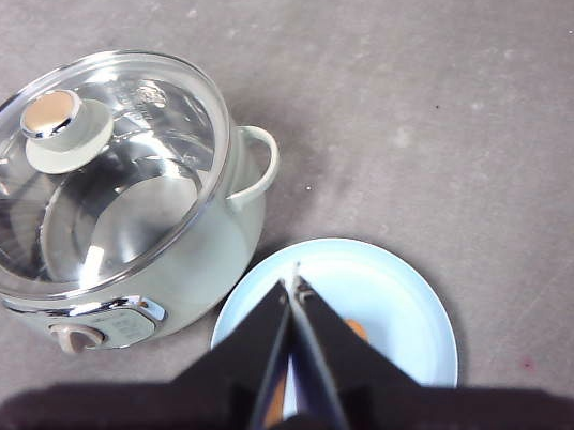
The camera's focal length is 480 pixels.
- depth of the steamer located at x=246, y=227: 41 centimeters
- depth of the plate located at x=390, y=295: 43 centimeters
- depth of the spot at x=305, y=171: 51 centimeters
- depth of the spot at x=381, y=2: 61 centimeters
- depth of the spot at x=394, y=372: 8 centimeters
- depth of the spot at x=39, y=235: 46 centimeters
